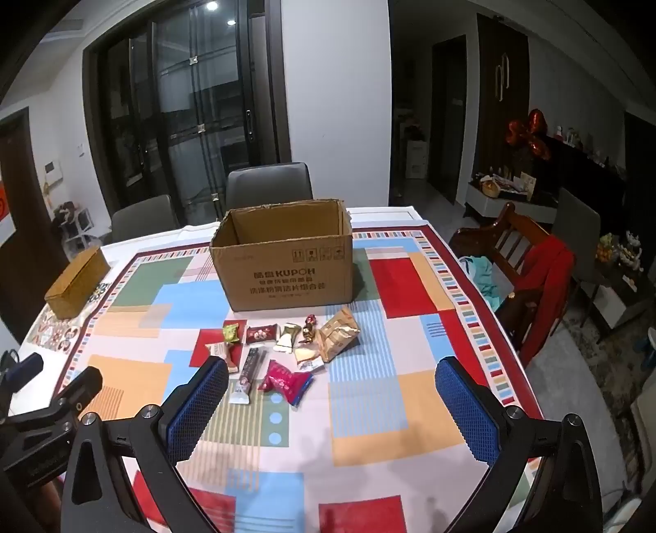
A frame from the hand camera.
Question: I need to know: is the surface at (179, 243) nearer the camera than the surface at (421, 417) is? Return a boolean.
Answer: False

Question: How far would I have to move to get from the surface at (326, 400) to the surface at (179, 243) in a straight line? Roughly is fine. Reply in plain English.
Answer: It comes to 27 in.

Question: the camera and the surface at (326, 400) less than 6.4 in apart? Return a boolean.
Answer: False

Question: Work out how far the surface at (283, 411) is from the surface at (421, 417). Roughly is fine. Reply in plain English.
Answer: Roughly 7 in in a straight line.

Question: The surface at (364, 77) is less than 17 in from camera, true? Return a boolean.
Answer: False

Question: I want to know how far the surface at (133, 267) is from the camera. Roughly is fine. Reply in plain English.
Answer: It's roughly 24 in from the lens.

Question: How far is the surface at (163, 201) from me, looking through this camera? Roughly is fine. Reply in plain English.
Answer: I'd estimate 33 in.

